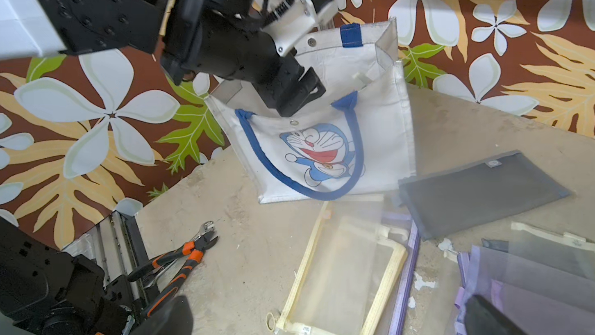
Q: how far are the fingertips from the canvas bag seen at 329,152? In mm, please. 377 millimetres
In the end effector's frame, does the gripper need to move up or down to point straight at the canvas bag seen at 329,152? down
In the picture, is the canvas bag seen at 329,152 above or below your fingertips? above
